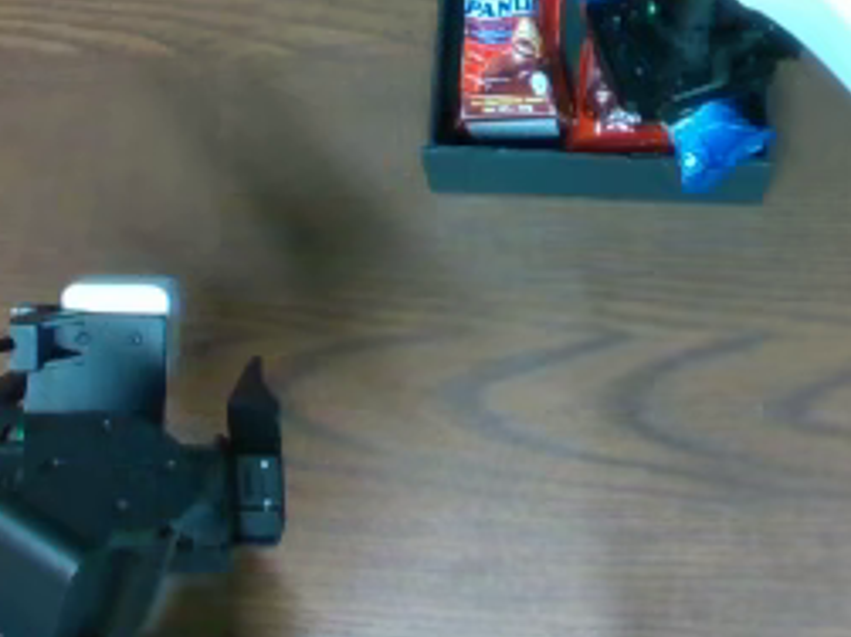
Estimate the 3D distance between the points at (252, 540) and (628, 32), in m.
0.314
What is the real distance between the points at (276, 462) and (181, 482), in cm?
12.5
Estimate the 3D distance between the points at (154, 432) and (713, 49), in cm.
34.7
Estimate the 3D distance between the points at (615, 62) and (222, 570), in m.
0.315
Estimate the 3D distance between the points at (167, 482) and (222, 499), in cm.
11.2
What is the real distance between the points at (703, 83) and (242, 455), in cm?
29.9
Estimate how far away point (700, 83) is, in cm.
78.9
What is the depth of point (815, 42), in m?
0.606
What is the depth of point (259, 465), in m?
0.644
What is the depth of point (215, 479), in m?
0.621
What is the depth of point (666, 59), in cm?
78.4
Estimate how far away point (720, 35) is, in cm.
74.9
